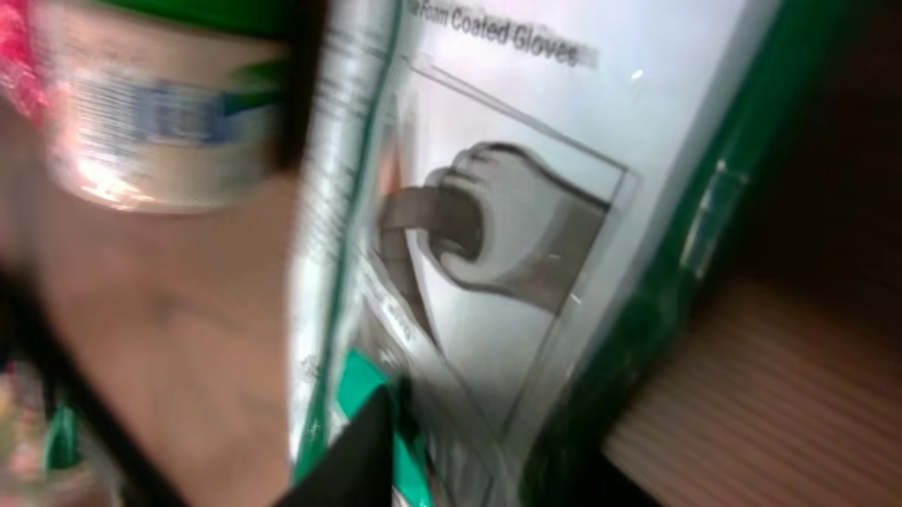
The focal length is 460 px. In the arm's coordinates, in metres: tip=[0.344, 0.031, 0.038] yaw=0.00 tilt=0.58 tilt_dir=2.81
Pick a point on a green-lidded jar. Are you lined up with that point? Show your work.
Green-lidded jar: at (164, 65)
Going straight down, the gripper lands at: (507, 361)
Gap right in the image ≈ -0.100 m
Gap up in the image ≈ 0.077 m
Image right, in the arm's axes = (cos(yaw), sin(yaw)) = (cos(0.00), sin(0.00)) = (1.000, 0.000)
Image up, in the arm's axes = (-sin(yaw), cos(yaw)) = (0.000, 1.000)
Move = gap right * image right + gap up * image up = -0.100 * (1.000, 0.000) + 0.077 * (0.000, 1.000) = (-0.100, 0.077) m
New position = tip + move = (0.344, 0.031) + (-0.100, 0.077) = (0.244, 0.108) m
Distance to move = sqrt((-0.100)^2 + 0.077^2) = 0.126 m
Lined up (within 0.02 m)? 0.126 >= 0.02, so no
